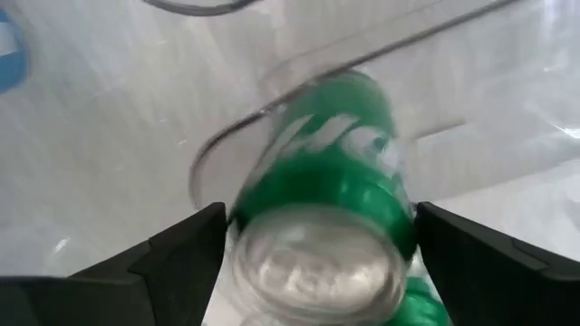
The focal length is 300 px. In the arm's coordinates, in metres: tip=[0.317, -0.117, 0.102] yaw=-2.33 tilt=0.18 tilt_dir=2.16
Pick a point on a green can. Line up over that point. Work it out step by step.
Green can: pixel (327, 244)
Spot straight below the gripper: (324, 214)
Offset right in the image ≈ 0.001 m
Offset up in the image ≈ 0.001 m
Image right, in the arm's axes = (cos(yaw), sin(yaw)) = (cos(-2.33), sin(-2.33)) = (-0.688, -0.725)
Image up, in the arm's axes = (-sin(yaw), cos(yaw)) = (0.725, -0.688)
Move = offset right × image right + offset up × image up = 0.001 × (-0.688, -0.725) + 0.001 × (0.725, -0.688) = (0.000, -0.001) m
New position = tip + move = (0.317, -0.117) + (0.000, -0.001) = (0.317, -0.118) m
Distance to move = √(0.000² + (-0.001)²) = 0.001 m
Lined up before the move (within 0.02 m)? 0.001 < 0.02, so yes
